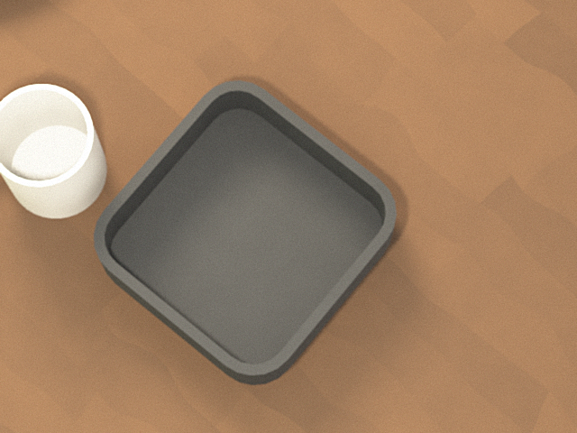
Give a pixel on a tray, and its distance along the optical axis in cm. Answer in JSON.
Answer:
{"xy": [245, 232], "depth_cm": 115.3}

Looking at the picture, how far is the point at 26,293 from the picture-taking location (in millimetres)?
1146

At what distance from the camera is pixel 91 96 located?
118.1cm

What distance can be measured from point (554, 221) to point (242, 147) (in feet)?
0.722

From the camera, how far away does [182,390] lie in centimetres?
113.0

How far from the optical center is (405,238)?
3.790 feet

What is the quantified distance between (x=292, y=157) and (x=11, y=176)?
200 millimetres

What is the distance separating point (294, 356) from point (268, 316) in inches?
1.61

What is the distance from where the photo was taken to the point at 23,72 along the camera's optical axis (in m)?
1.185

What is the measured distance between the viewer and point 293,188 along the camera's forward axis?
3.809ft

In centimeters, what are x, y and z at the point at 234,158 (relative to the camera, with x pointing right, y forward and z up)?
(-3.7, 116.6, 4.0)

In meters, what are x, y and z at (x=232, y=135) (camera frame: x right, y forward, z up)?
(-0.039, 1.170, 0.056)

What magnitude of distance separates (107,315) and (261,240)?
0.115 meters

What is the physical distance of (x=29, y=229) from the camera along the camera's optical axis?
45.56 inches

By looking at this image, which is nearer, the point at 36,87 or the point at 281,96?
the point at 36,87

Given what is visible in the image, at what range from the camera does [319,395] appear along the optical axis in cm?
112.9
